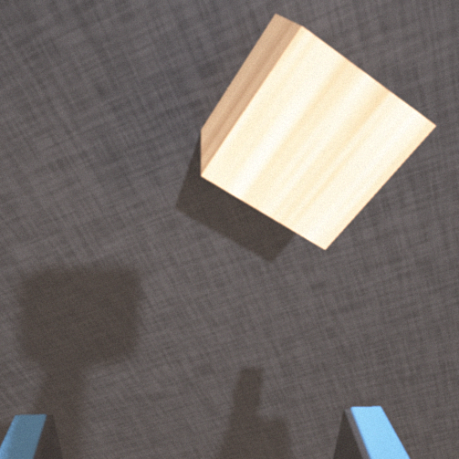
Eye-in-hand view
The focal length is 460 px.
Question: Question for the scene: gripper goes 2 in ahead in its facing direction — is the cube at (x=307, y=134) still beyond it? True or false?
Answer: false

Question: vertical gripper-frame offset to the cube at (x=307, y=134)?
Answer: up by 2.5 in

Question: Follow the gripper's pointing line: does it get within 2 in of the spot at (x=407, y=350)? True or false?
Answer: false

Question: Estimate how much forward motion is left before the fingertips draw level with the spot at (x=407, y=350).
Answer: 3.1 in

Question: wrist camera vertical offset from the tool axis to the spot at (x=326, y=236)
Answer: up by 1.4 in

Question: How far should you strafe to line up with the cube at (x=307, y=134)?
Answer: right by 1.1 in

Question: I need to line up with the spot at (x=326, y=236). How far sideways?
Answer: right by 1.4 in

